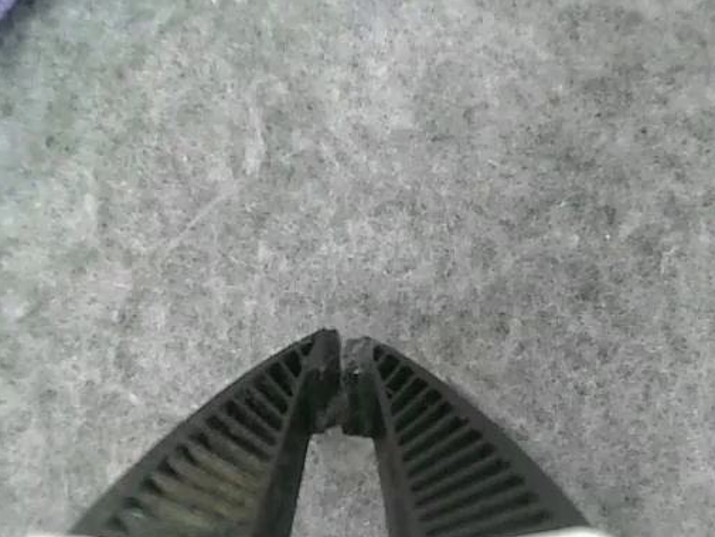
- depth difference (the point at 40,201 farther than the point at 281,410): 2.1 cm.
- the point at 119,227 camera depth: 13.3 cm.
- the point at 657,377 z-depth: 13.5 cm.
- depth reading for the point at 210,204: 13.4 cm.
- the point at 375,165 distance from viewpoint: 13.5 cm.
- depth at the point at 613,503: 13.4 cm.
